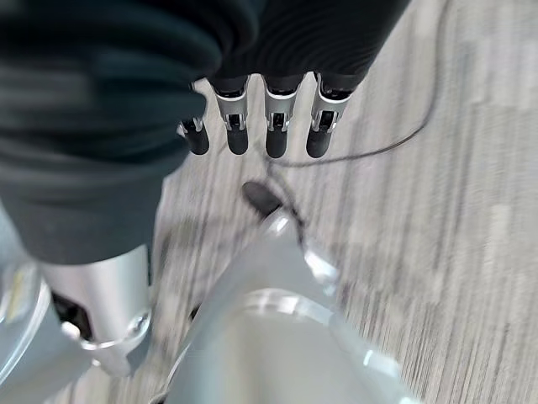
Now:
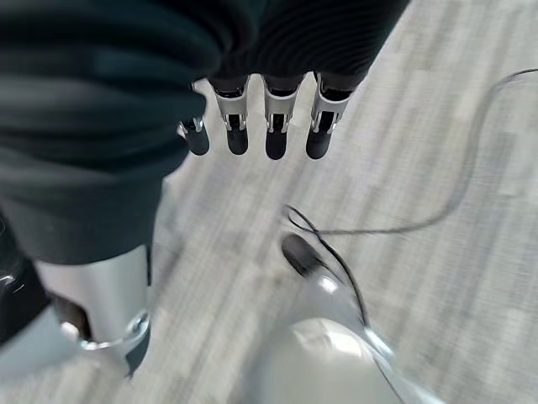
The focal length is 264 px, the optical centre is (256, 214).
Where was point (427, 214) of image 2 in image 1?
[409, 136]
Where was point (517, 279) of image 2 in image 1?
[496, 178]
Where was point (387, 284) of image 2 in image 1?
[384, 210]
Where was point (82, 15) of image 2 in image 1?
on the gripper
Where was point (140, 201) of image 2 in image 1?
on the gripper
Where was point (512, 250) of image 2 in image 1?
[488, 152]
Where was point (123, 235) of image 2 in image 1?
on the gripper
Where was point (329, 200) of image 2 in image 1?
hidden
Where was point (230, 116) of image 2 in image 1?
on the gripper
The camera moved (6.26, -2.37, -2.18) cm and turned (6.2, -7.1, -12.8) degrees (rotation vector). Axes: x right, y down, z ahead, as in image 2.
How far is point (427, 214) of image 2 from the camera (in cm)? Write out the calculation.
In image 1: (409, 136)
Lens distortion: small
Corrected for the turn = (409, 136) rotated by (-6.2, 7.1, 12.8) degrees = (464, 202)
Shift in x = 464 - 427 = 37 px
Pixels from centre = 464 - 256 = 208 px
Depth = (focal length * move right - pixels from centre * move ahead) / shift = (264 * 6.26 - 208 * (-2.18)) / 37 = (1652.64 - (-453.44)) / 37 = 2106.08 / 37 = 56.9 cm
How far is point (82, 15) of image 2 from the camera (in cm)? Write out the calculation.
In image 1: it moves with the camera, so can't triangulate
Depth by eye ~ 4.2 cm
